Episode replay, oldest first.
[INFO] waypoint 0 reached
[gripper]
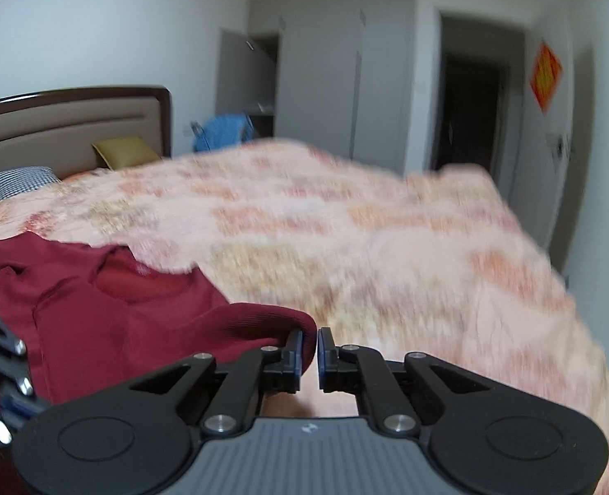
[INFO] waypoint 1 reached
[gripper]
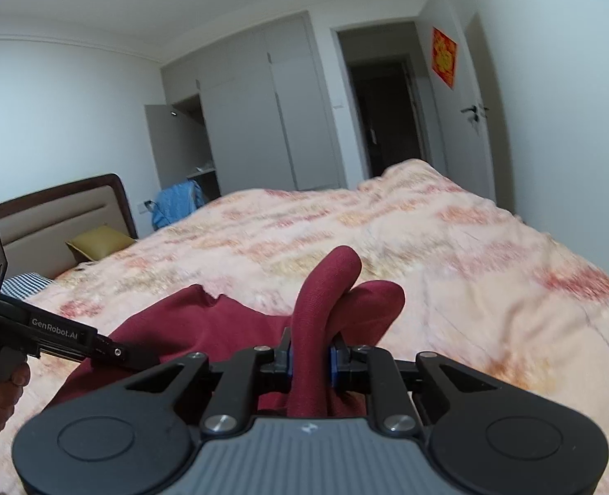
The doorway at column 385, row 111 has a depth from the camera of 3.86 metres.
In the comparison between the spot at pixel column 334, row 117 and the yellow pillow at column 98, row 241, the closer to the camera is the yellow pillow at column 98, row 241.
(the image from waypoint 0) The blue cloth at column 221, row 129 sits 2.54 metres from the camera.
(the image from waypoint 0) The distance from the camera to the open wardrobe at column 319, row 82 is 2.51 metres.
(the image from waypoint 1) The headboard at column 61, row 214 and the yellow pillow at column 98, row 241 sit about 0.35 metres from each other.
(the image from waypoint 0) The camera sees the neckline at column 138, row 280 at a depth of 0.35 metres.
